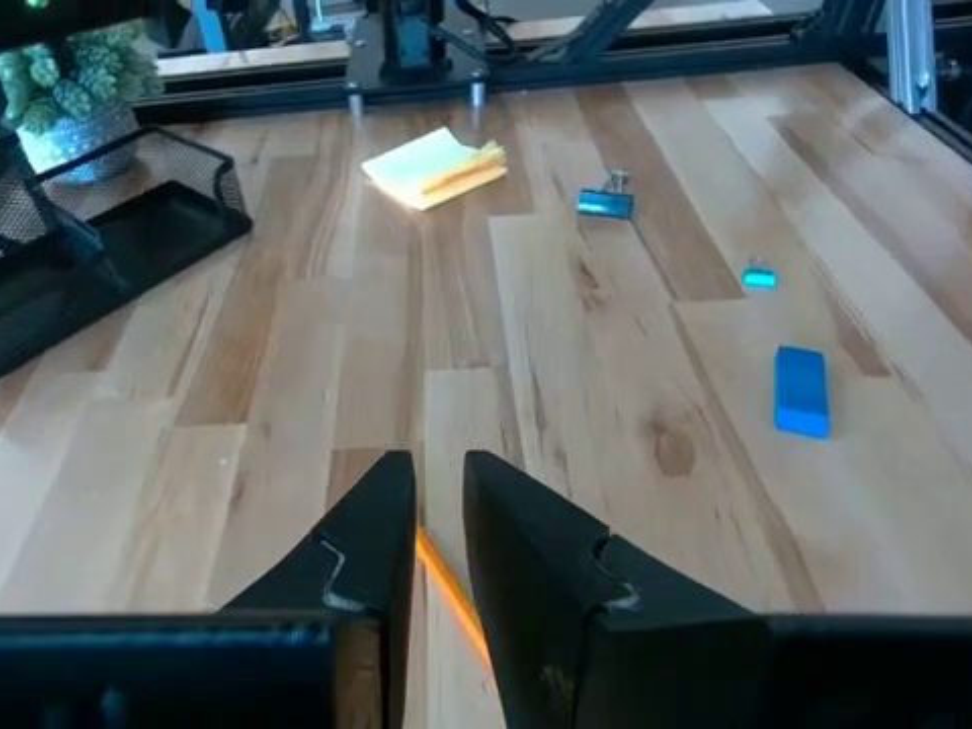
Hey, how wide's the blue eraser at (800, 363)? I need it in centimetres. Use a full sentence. Side to side, the width of the blue eraser at (800, 363) is about 2.2 centimetres.
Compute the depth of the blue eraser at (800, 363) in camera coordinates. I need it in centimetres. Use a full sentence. Looking through the camera, the blue eraser at (800, 363) is about 31.1 centimetres away.
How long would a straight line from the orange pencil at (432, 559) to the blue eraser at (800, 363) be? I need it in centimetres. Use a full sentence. In the real scene, the orange pencil at (432, 559) and the blue eraser at (800, 363) are separated by 20.1 centimetres, point to point.
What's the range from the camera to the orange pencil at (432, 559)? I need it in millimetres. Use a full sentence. From the viewpoint of this photo, the orange pencil at (432, 559) is 266 millimetres away.
